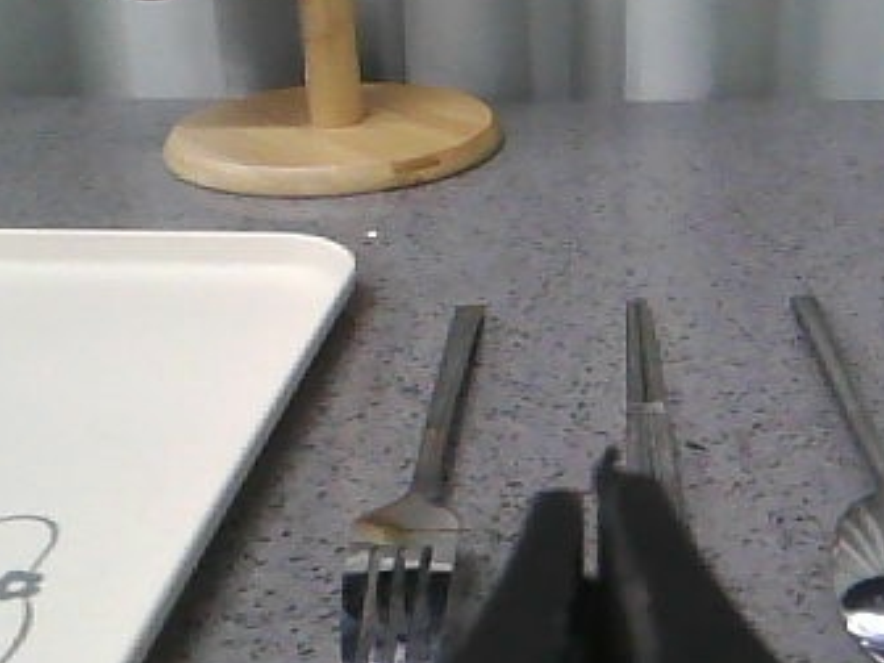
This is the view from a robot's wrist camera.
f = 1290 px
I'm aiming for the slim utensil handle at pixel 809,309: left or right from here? right
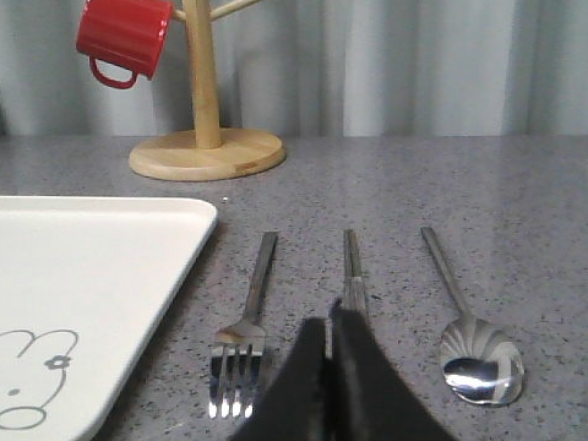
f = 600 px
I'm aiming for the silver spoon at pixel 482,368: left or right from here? right
